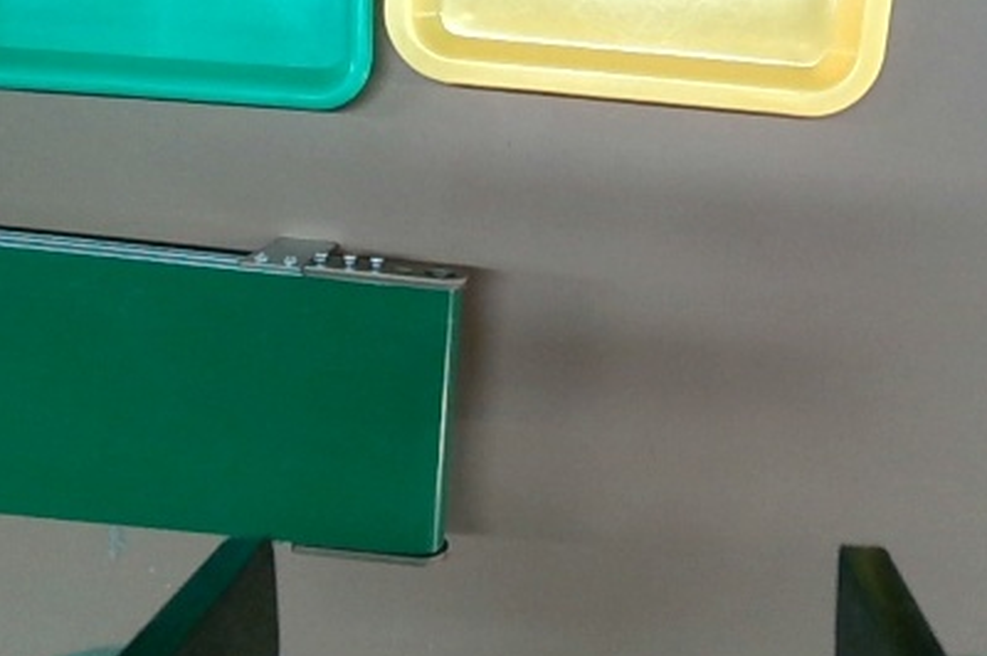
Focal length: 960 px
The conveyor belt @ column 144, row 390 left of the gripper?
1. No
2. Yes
2.
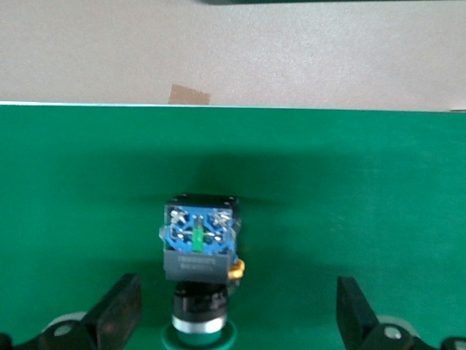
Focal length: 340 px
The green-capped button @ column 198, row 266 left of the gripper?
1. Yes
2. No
1.
